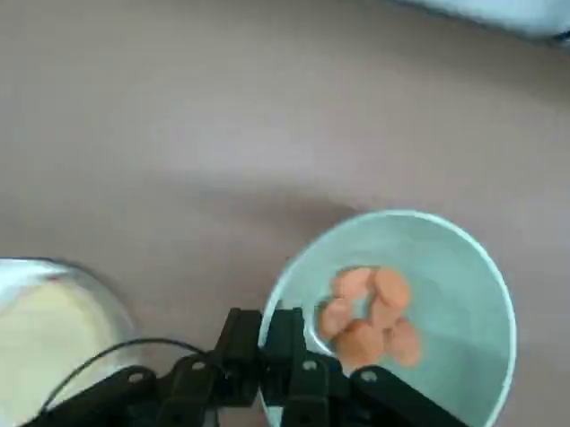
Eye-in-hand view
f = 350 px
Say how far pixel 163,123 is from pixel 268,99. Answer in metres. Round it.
0.09 m
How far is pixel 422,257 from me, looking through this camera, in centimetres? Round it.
17 cm
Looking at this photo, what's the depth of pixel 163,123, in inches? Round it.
12 in
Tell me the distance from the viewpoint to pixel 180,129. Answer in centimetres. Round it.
30 cm
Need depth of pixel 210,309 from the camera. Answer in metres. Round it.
0.32 m
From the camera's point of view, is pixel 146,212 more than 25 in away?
no
